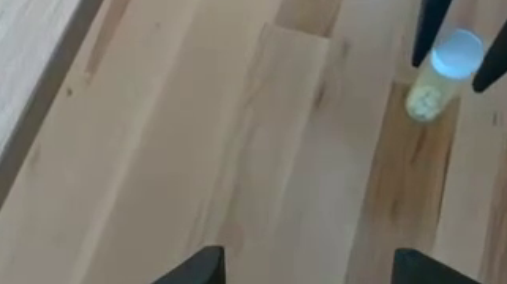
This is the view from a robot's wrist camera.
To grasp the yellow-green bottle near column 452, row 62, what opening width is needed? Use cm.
2.4 cm

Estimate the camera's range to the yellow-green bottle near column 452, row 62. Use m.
0.260 m

